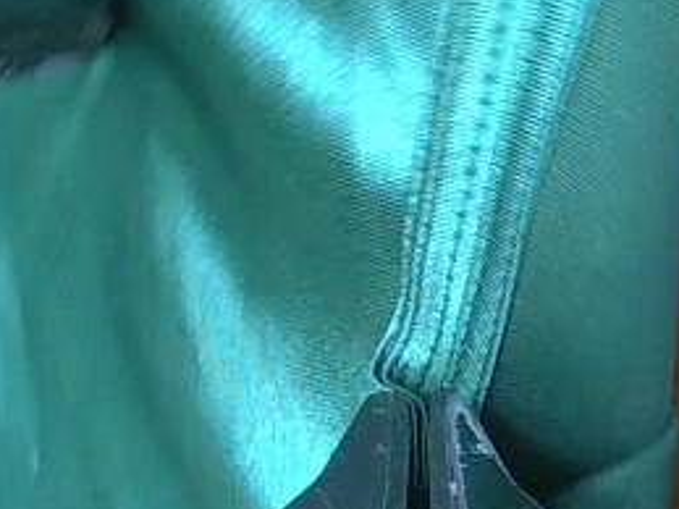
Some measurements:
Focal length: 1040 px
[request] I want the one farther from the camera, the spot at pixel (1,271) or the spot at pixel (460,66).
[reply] the spot at pixel (1,271)
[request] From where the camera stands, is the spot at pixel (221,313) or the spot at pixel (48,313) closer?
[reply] the spot at pixel (221,313)
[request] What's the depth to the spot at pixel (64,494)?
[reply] around 22.6 cm
